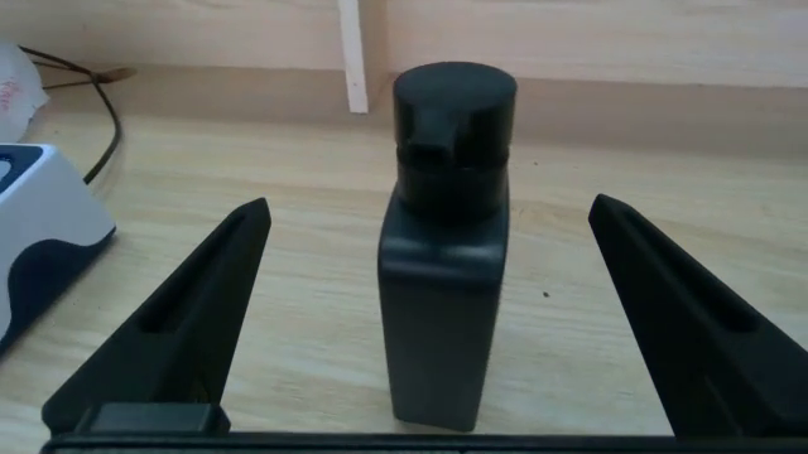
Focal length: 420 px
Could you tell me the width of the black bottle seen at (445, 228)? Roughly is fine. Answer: Approximately 3 centimeters.
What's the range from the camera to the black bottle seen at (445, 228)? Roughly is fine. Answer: Approximately 11 centimeters.
